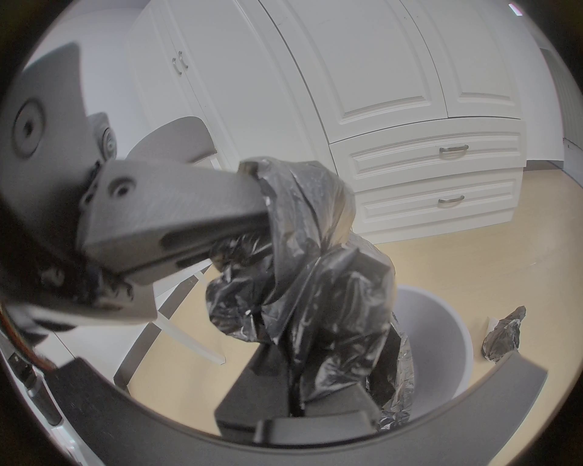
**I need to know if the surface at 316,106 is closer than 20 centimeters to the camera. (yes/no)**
no

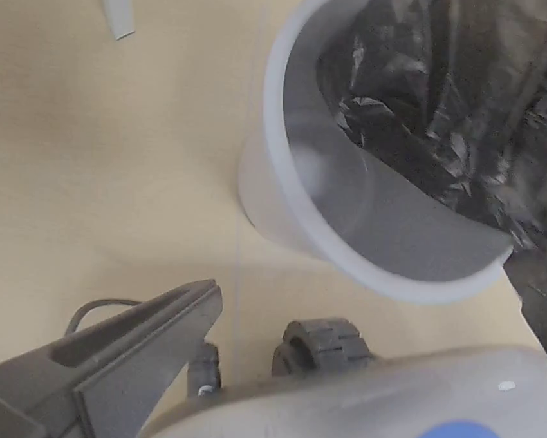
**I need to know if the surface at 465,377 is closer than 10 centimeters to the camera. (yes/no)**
no

